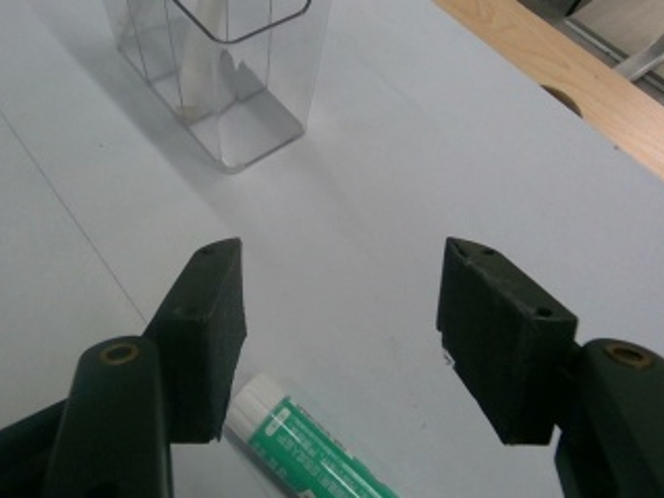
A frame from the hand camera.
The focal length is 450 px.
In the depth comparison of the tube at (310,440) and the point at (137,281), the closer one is the tube at (310,440).
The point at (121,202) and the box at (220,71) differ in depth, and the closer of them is the box at (220,71).
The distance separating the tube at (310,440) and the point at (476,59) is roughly 28.1 centimetres.
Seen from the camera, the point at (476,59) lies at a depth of 32.4 centimetres.
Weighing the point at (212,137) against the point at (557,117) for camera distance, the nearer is the point at (212,137).
